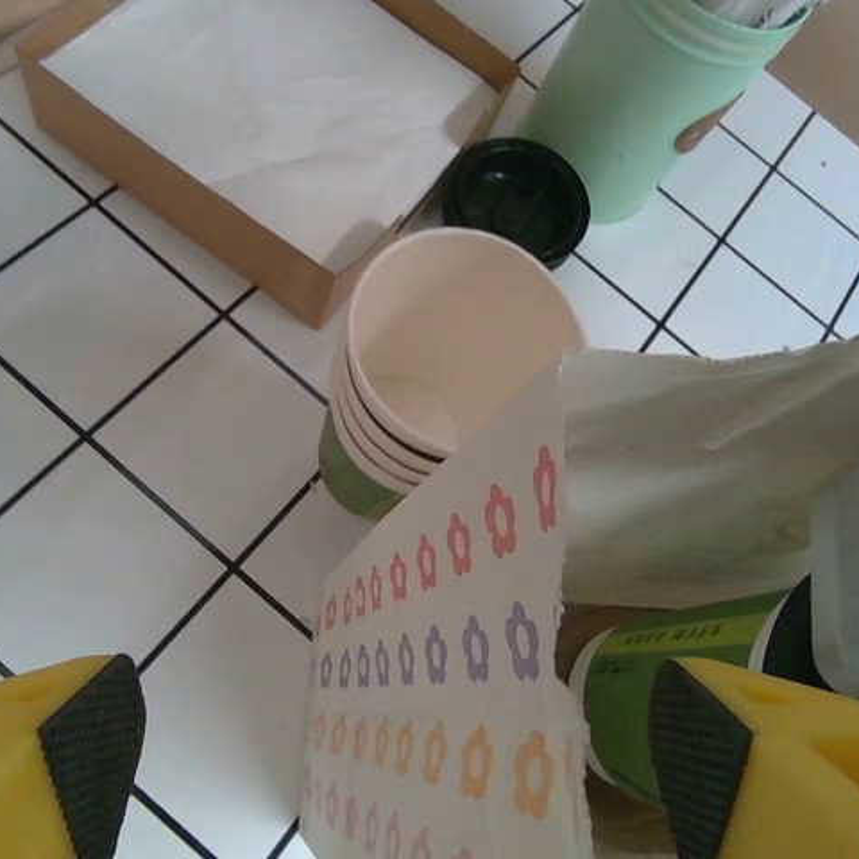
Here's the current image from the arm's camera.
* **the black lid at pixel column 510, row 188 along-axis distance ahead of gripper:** 40.5 cm
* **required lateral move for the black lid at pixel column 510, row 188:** Right
